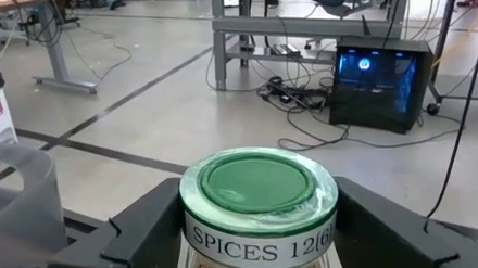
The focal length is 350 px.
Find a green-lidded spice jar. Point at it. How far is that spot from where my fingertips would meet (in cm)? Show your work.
Where the fingertips would meet: pixel (254, 190), depth ≈ 10.9 cm
Green-lidded spice jar: pixel (258, 192), depth ≈ 9.4 cm
Ahead = object depth − fingertip depth = 9.4 − 10.9 = -1.5 cm
Right of the fingertips ≈ 0.0 cm
Down from the fingertips ≈ -0.2 cm
Distance = √(ahead² + right² + down²) = √((-1.5)² + 0.0² + (-0.2)²) = 1.5 cm
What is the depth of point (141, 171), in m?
1.777
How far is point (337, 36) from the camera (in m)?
2.157
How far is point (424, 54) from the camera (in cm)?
184.3
